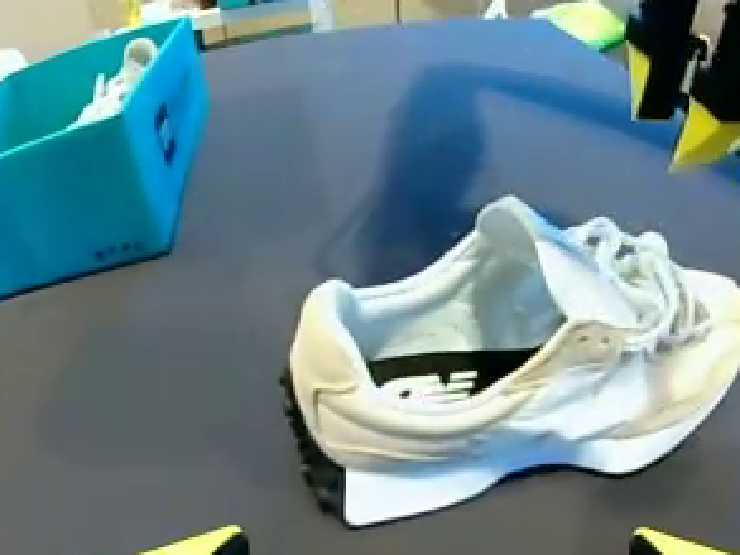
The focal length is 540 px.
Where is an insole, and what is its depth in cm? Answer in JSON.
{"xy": [423, 374], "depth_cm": 28.3}
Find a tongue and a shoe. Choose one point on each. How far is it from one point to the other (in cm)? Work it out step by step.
Tongue: at (511, 228), depth ~ 25.0 cm
Shoe: at (551, 346), depth ~ 21.3 cm
Difference across the image ~ 5.7 cm
Depth difference = 25.0 - 21.3 = 3.7 cm
Total distance = sqrt(difference across the image**2 + depth difference**2) = sqrt(5.7**2 + 3.7**2) = 6.8 cm
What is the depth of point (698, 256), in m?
0.428
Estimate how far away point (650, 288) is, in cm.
25.4
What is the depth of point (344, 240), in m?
0.431
